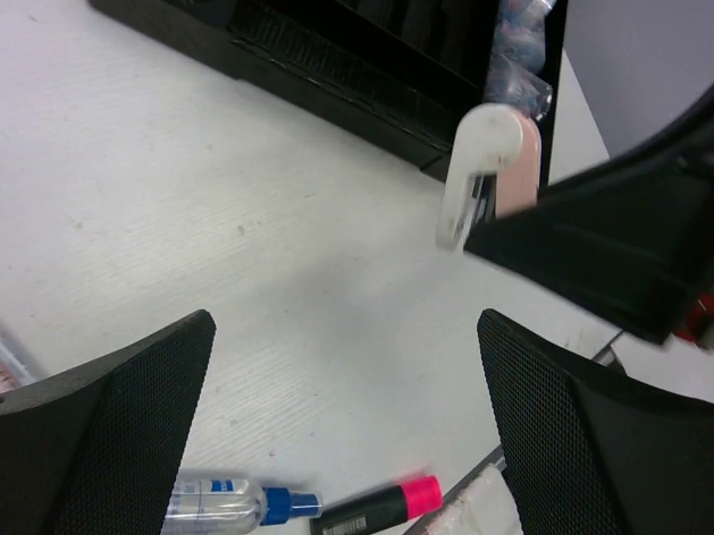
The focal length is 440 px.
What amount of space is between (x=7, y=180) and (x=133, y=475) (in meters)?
0.247

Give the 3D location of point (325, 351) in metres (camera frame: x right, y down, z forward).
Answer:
(-0.024, 0.064, 0.337)

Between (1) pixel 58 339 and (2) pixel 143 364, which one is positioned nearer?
(2) pixel 143 364

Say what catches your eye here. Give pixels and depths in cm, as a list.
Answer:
- pink-tipped highlighter (375,509): 32.0 cm
- small blue-capped bottle (238,501): 27.1 cm
- eraser (500,166): 17.1 cm

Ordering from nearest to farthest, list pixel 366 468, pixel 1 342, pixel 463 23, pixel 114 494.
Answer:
pixel 114 494
pixel 1 342
pixel 366 468
pixel 463 23

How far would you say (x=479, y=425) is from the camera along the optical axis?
1.284 feet

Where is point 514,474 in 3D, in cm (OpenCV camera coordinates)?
(4.2, 5.4, 11.4)

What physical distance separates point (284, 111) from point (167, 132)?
91mm

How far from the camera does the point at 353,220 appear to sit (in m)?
0.365

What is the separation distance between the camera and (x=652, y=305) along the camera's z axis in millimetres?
153

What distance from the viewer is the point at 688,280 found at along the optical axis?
14.2cm

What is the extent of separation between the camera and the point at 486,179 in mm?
188

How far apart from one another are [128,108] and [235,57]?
0.080 metres

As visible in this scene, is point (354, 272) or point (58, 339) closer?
point (58, 339)

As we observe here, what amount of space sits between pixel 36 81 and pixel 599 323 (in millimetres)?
546

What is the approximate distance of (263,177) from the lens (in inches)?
13.26

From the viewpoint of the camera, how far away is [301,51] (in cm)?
36.1

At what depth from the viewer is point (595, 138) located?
534mm
